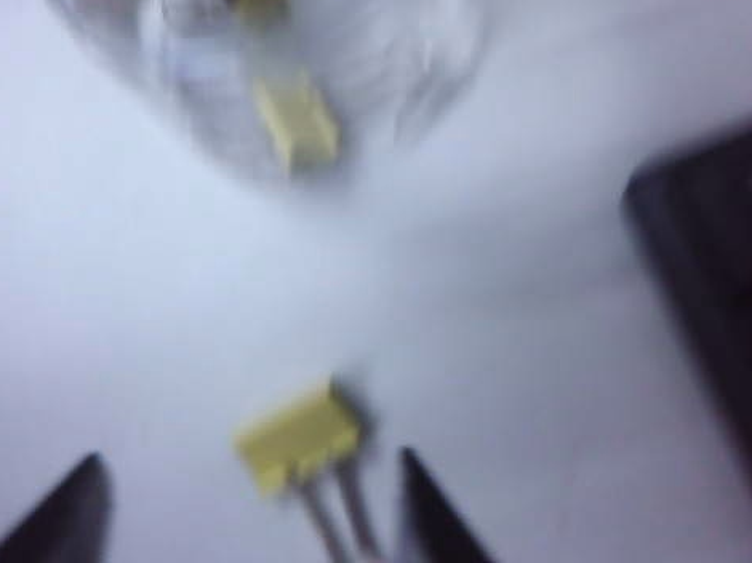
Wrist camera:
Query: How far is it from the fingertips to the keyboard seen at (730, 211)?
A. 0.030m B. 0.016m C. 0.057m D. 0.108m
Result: D
